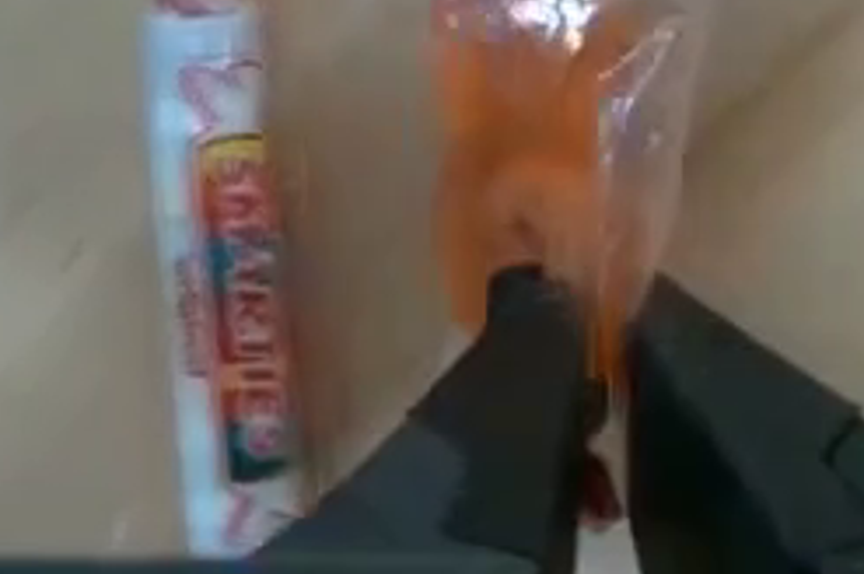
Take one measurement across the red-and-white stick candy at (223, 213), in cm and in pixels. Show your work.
Physical span ~ 1.3 cm
Opposite edges: (156, 221), (278, 208)
Apparent span = sqrt((278 - 156)**2 + (221 - 208)**2) = 123 px
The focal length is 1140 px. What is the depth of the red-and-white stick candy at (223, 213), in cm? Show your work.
Distance from the camera = focal length * physical span / apparent span = 1140 * 1.3 / 123 = 12.0 cm
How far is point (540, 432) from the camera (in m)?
0.072
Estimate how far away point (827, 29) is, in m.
0.108
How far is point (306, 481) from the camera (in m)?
0.124
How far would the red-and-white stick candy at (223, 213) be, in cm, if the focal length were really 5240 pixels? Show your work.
Distance from the camera = focal length * physical span / apparent span = 5240 * 1.3 / 123 = 55.4 cm
